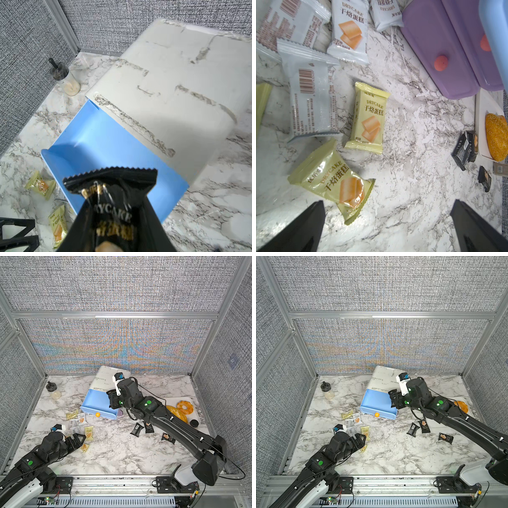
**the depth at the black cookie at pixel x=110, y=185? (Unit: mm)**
77 mm

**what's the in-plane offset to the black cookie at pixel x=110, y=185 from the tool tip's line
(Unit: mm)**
left by 3 mm / up by 25 mm

